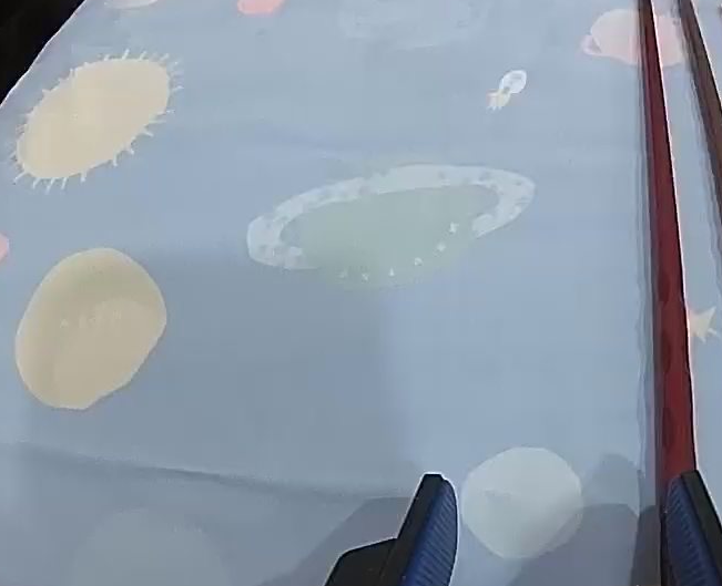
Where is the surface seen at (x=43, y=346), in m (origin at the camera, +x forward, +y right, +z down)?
(0.172, -0.088, 0.013)

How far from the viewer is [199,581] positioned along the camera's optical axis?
0.429 feet

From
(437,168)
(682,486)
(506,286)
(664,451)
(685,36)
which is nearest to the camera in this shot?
(682,486)

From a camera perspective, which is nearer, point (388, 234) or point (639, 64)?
point (388, 234)

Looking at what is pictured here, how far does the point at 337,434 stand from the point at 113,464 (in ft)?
0.179

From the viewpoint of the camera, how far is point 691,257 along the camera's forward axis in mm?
154

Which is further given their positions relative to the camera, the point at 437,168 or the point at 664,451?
the point at 437,168

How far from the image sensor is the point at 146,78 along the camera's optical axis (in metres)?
0.232

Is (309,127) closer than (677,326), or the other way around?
(677,326)

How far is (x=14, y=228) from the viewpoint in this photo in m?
0.200

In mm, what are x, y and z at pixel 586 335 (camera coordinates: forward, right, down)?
(147, 50, 10)

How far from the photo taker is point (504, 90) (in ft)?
0.651

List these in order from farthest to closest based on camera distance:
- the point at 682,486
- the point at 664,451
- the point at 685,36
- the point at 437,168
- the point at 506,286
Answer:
the point at 685,36, the point at 437,168, the point at 506,286, the point at 664,451, the point at 682,486

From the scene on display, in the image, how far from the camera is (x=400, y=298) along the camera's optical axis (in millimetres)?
161

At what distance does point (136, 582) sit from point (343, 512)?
49mm

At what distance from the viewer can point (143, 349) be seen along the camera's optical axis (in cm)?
16.5

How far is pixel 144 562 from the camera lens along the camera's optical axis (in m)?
0.135

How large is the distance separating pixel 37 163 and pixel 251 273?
0.105m

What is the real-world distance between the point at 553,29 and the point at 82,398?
0.605 ft

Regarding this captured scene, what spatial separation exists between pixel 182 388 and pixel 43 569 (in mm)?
56

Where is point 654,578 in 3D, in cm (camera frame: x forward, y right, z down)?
(11.4, 5.4, 5.6)

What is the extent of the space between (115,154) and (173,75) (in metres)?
0.039

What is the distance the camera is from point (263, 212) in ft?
0.604
